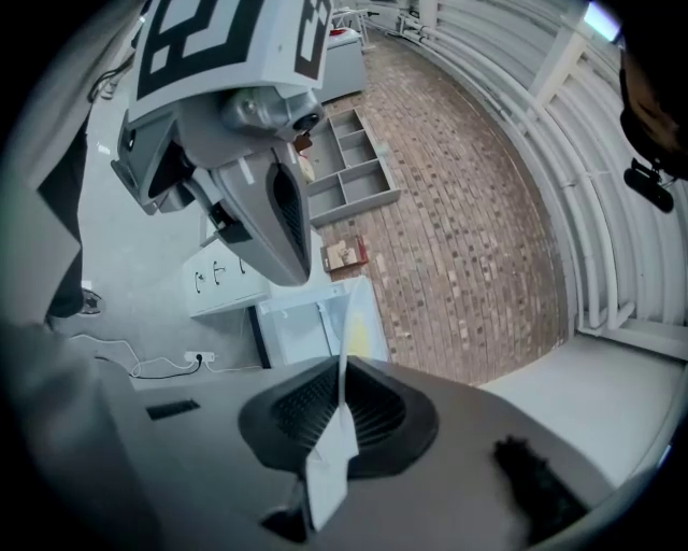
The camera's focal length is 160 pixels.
<question>From this vantage point, how far off is the surface at (283, 272)? Tell me briefly.</question>
<answer>Around 0.111 metres.</answer>
<question>distance from camera to the surface at (419, 329)? Tell me briefly.</question>
<answer>About 0.924 metres.</answer>
<question>Say how far the surface at (232, 257) is from the surface at (477, 185). Tell me briefly.</question>
<answer>1.503 metres or so.</answer>
<question>What's the distance between the surface at (426, 296) and the surface at (213, 329)? Answer in a sentence.</question>
<answer>The distance is about 1.344 metres.</answer>
<question>which of the surface at (213, 329) and the surface at (232, 257) does the camera see from farther away
Answer in a sentence.</question>
<answer>The surface at (213, 329) lies farther out.</answer>
<question>The surface at (284, 256) is how far from the camera? Tell me briefly.</question>
<answer>Roughly 0.105 metres.</answer>
